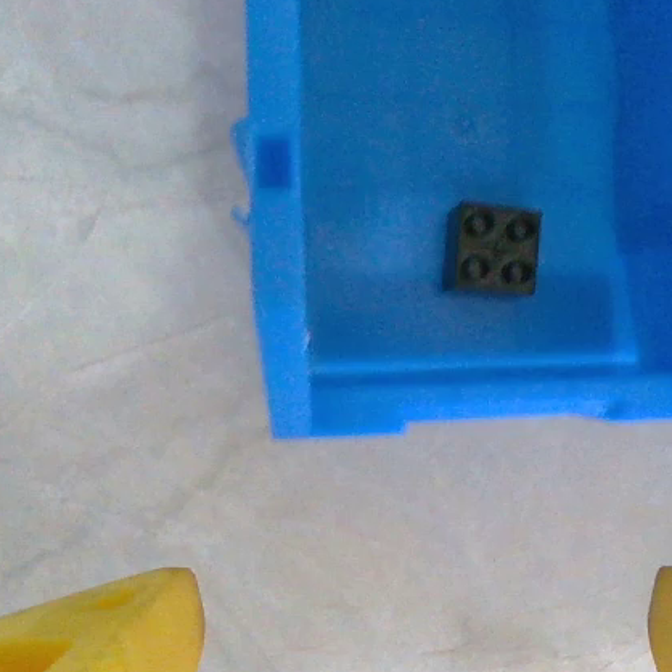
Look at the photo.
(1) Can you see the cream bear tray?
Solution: nope
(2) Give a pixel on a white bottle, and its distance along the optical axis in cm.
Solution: not in this picture
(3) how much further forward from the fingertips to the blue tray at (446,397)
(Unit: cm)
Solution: 10.4
